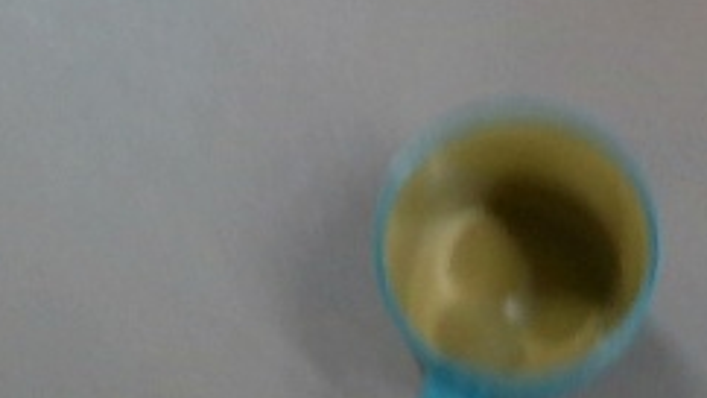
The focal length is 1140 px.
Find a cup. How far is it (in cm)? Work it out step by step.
Location: (527, 282)
Endpoints: (388, 304), (654, 269)
Size in pixels = sqrt((654 - 388)^2 + (304 - 269)^2) = 268 px
Physical size ≈ 7.8 cm
Distance from the camera = focal length * physical size / size in pixels = 1140 * 7.8 / 268 = 33.2 cm
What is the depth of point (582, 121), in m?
0.441
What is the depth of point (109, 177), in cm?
43.3
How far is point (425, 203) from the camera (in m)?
0.338
